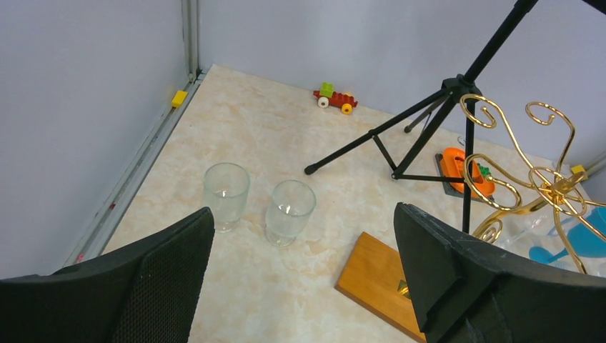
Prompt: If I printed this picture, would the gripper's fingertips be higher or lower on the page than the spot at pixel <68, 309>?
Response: In the picture, the gripper's fingertips appear higher than the spot at pixel <68, 309>.

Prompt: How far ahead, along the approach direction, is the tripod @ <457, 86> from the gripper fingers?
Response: 13.4 in or so.

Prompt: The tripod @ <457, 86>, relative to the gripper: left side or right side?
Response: Right!

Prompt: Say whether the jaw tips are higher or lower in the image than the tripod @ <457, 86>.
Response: In the image, the jaw tips appear lower than the tripod @ <457, 86>.

